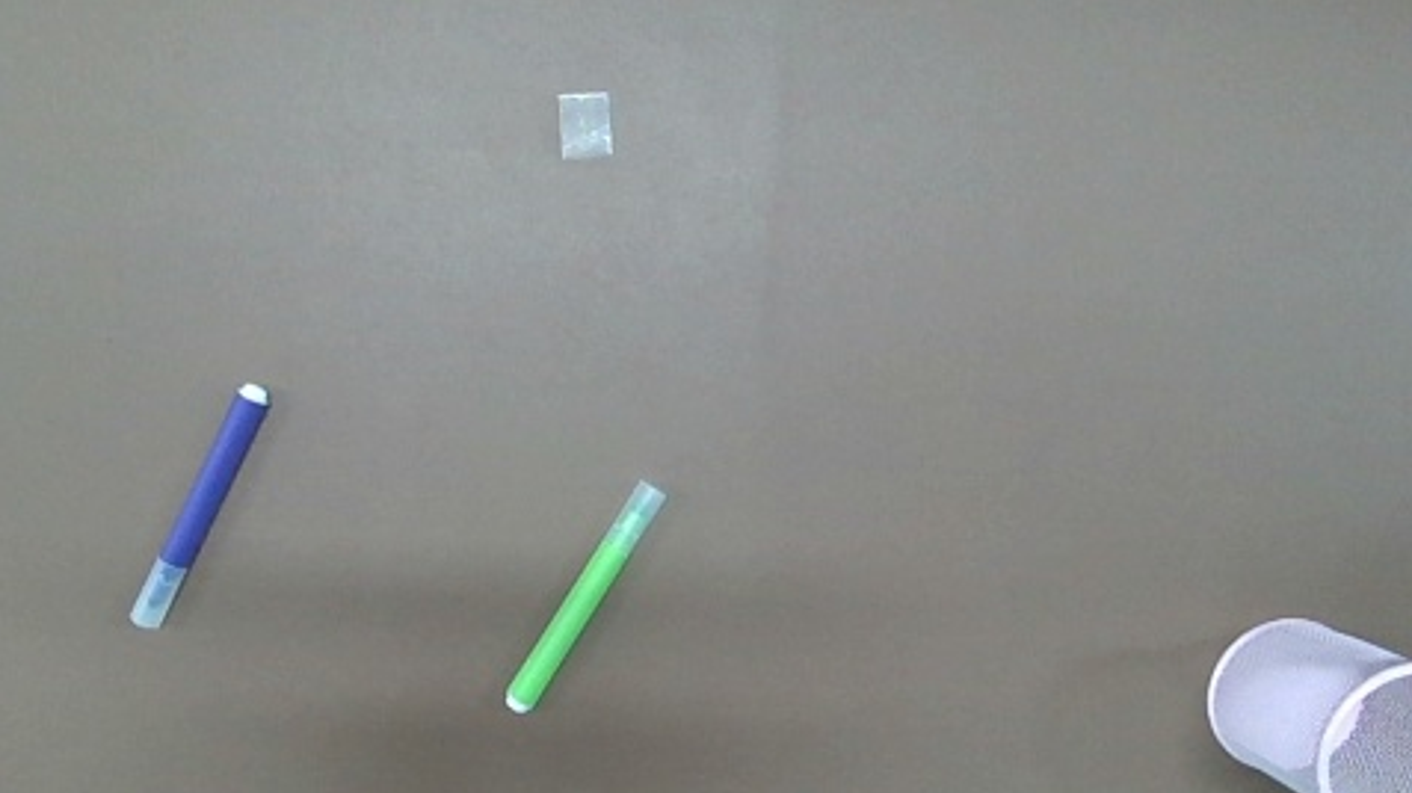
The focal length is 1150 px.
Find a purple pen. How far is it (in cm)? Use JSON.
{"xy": [244, 421], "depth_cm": 55.7}
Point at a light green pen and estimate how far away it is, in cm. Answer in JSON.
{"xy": [572, 616], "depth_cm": 57.1}
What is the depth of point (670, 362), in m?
0.56
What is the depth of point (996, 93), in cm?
54.8
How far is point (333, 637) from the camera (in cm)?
58.0
